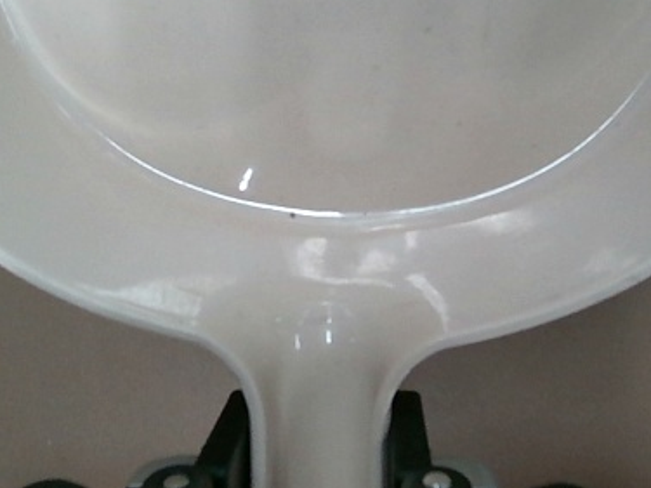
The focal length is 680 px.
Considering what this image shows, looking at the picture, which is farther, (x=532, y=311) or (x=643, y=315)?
(x=643, y=315)

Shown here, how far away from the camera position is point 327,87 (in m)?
0.191

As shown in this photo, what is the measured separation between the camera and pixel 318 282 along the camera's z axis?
0.579 ft

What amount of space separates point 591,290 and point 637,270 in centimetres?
1.2

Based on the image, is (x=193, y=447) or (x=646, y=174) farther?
(x=193, y=447)

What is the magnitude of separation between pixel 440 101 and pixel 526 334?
107 millimetres

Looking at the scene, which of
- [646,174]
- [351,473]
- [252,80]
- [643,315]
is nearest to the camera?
[351,473]

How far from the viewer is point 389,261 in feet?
0.590

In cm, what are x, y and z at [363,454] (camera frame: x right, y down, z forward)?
(0.8, 4.4, 14.4)

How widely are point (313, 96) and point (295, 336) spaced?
71 millimetres

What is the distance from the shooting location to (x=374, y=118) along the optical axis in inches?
7.54

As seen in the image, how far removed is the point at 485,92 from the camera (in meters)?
0.187

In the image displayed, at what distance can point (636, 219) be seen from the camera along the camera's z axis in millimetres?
162

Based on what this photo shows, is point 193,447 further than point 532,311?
Yes

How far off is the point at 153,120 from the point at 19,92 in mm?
35

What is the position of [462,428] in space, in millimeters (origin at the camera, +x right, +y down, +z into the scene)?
(53, 70, 259)

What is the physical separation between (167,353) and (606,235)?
168 mm

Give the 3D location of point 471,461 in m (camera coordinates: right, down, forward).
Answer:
(0.055, 0.082, 0.257)

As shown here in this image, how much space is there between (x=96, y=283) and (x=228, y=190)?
0.050 metres

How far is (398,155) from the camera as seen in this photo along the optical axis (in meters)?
0.192

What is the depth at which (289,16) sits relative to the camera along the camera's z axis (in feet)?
0.614

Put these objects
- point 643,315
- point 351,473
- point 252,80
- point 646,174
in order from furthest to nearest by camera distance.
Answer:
point 643,315 > point 252,80 > point 646,174 > point 351,473

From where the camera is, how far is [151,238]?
177 mm
